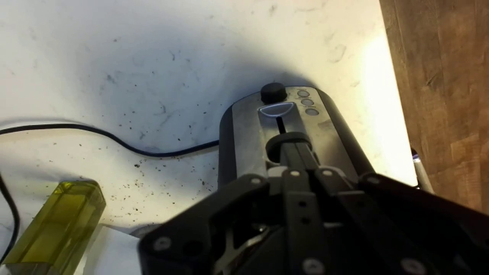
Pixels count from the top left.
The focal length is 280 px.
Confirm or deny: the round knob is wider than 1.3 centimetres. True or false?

true

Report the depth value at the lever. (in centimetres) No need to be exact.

22 centimetres

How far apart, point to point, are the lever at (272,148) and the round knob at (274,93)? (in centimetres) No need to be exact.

10 centimetres

